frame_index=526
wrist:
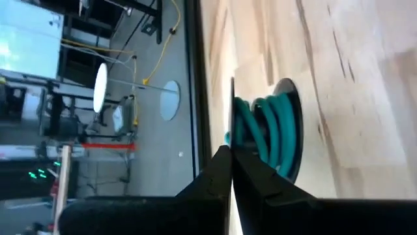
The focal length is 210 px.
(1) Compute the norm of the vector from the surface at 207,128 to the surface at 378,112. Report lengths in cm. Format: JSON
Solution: {"estimate_cm": 18.1}
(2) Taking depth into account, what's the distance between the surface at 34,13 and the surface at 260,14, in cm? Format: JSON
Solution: {"estimate_cm": 448.2}
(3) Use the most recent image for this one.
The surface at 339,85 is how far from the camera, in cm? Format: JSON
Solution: {"estimate_cm": 15.9}
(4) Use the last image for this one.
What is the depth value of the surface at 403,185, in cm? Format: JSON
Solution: {"estimate_cm": 12.5}
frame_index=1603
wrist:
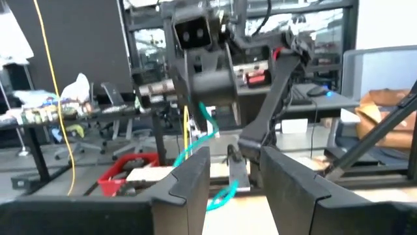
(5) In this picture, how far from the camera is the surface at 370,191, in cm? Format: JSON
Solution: {"estimate_cm": 49.3}
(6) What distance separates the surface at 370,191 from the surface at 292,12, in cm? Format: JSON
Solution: {"estimate_cm": 342.7}
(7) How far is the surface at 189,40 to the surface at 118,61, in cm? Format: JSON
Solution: {"estimate_cm": 335.8}
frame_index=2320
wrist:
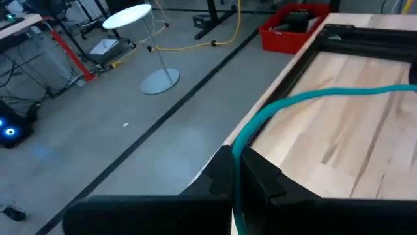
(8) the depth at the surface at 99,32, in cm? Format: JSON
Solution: {"estimate_cm": 363.1}
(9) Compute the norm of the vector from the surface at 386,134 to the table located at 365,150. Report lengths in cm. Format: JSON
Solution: {"estimate_cm": 4.1}
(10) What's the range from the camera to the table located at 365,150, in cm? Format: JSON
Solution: {"estimate_cm": 28.3}
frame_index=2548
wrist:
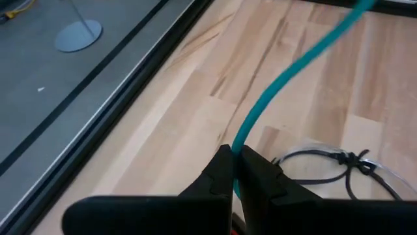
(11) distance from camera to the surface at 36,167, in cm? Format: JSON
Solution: {"estimate_cm": 114.0}
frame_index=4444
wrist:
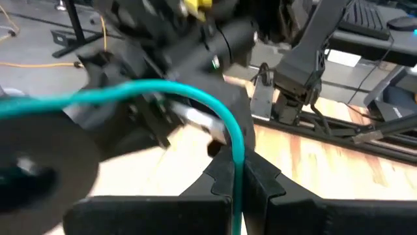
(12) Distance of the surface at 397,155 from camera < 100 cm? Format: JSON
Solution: {"estimate": true}
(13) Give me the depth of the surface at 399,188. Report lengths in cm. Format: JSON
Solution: {"estimate_cm": 38.7}
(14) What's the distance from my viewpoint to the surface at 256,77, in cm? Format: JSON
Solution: {"estimate_cm": 60.3}
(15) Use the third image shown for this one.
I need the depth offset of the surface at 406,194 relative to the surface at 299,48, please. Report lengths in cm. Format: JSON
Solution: {"estimate_cm": -158.7}
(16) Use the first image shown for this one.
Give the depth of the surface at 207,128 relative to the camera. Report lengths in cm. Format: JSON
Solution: {"estimate_cm": 27.7}
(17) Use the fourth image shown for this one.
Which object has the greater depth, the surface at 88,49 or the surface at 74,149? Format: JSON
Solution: {"estimate": "surface at 88,49"}
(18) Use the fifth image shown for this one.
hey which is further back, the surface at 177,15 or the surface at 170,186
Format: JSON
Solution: {"estimate": "surface at 170,186"}
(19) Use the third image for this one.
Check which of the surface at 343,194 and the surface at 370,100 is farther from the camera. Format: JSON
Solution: {"estimate": "surface at 370,100"}
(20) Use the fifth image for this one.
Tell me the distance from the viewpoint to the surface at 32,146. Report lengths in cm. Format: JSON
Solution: {"estimate_cm": 8.9}
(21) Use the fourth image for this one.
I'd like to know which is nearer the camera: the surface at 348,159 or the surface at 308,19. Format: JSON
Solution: {"estimate": "surface at 348,159"}
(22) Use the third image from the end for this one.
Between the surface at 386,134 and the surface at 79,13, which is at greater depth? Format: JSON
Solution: {"estimate": "surface at 79,13"}
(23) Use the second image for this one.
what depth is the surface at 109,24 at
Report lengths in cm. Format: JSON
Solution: {"estimate_cm": 308.7}
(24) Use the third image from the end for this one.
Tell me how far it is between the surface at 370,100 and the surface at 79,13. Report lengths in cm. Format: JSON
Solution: {"estimate_cm": 465.2}
